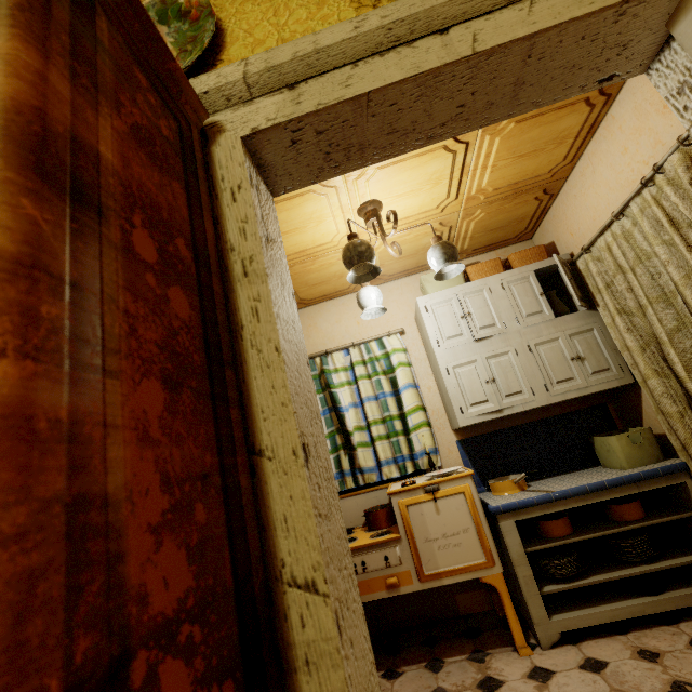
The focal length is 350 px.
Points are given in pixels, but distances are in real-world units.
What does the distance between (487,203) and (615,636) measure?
9.66 feet

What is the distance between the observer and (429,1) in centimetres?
81

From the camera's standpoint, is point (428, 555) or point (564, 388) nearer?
point (428, 555)

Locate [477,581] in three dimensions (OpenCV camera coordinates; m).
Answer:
(1.04, 1.86, 2.74)

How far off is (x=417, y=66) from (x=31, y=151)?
82 cm

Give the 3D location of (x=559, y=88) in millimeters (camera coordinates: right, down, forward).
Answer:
(582, -703, 943)

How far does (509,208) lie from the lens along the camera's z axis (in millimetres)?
2854

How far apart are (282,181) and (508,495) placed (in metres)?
2.56

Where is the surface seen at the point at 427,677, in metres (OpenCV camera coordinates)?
(0.49, 2.01, 2.10)

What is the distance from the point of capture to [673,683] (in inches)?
63.7

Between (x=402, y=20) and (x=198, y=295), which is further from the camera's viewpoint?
(x=402, y=20)

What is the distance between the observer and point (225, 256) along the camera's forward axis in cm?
76

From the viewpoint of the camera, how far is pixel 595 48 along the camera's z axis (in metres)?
0.86

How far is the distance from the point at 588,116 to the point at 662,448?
2.32 meters

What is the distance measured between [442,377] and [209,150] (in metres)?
2.33

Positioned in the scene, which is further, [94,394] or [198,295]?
[198,295]

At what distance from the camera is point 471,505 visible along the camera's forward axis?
7.61ft

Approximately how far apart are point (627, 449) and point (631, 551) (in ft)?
2.16

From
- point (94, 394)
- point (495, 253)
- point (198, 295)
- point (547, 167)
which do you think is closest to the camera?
point (94, 394)

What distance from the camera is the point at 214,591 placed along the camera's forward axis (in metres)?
0.43

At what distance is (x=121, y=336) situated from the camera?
1.29ft

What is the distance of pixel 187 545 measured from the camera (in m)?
0.40

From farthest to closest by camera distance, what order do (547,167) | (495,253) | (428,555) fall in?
1. (495,253)
2. (547,167)
3. (428,555)
